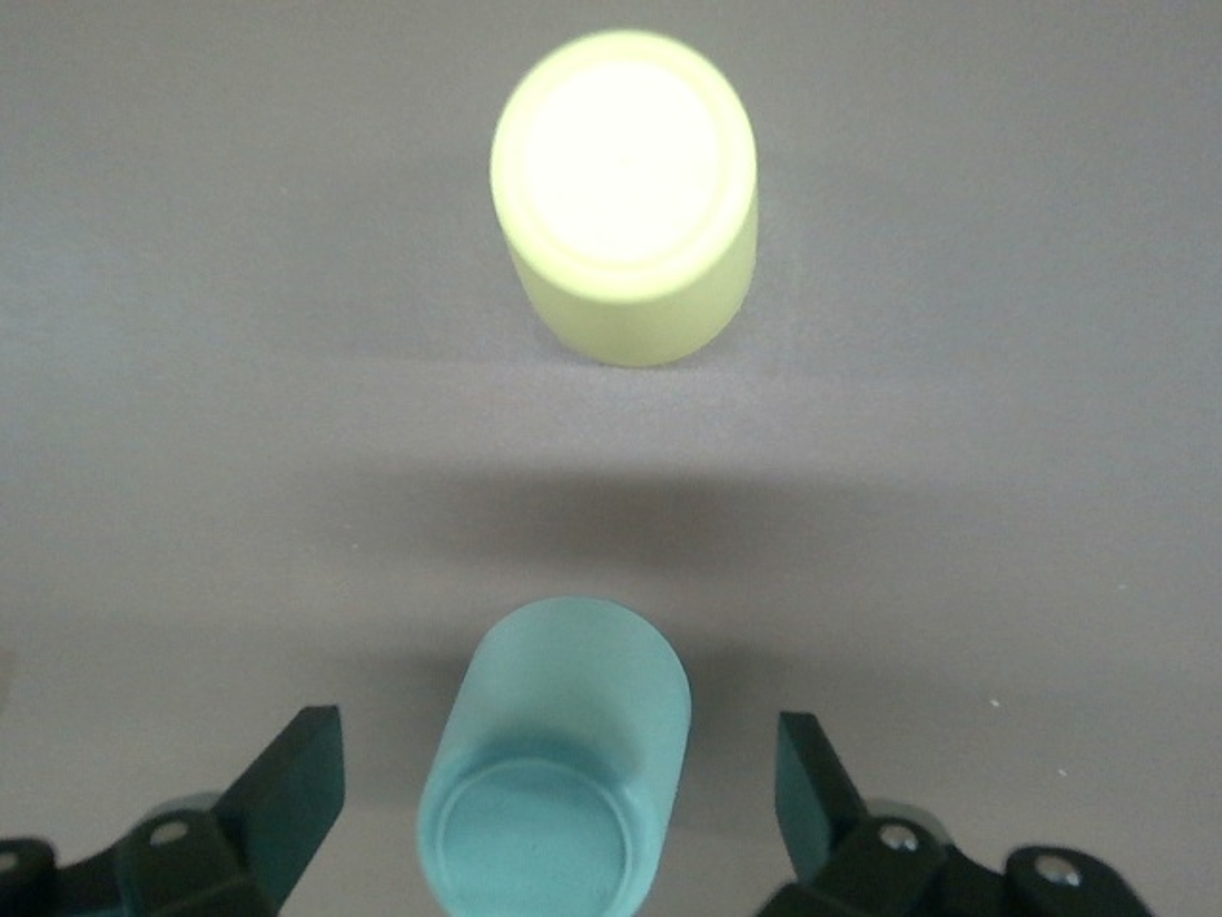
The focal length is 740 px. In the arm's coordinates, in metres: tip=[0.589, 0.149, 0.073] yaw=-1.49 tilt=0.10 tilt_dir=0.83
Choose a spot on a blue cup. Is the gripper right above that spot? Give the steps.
Blue cup: pixel (554, 778)
Spot straight below the gripper: (567, 730)
Error right in the image ≈ -0.002 m
Error up in the image ≈ -0.007 m
Image right, in the arm's axes = (cos(yaw), sin(yaw)) = (cos(-1.49), sin(-1.49)) = (0.081, -0.997)
Image up, in the arm's axes = (-sin(yaw), cos(yaw)) = (0.997, 0.081)
Move = error right · image right + error up · image up = -0.002 · (0.081, -0.997) + (-0.007) · (0.997, 0.081) = (-0.007, 0.001) m
Target = tip + move = (0.589, 0.149) + (-0.007, 0.001) = (0.582, 0.150) m
Length of the move = √((-0.007)² + 0.001²) = 0.007 m
Lined up (within 0.02 m)? 0.007 < 0.02, so yes
